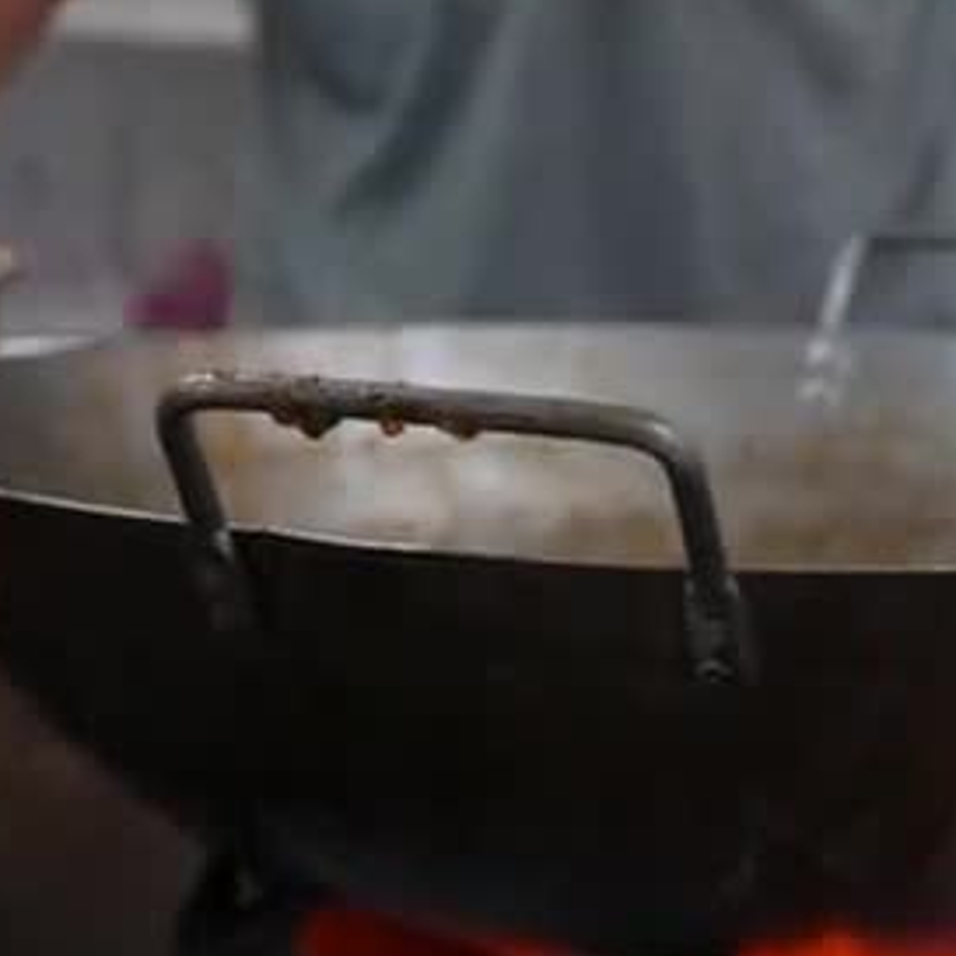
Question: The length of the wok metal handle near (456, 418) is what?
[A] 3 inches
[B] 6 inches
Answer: B

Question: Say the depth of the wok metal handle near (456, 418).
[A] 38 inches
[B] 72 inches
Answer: A

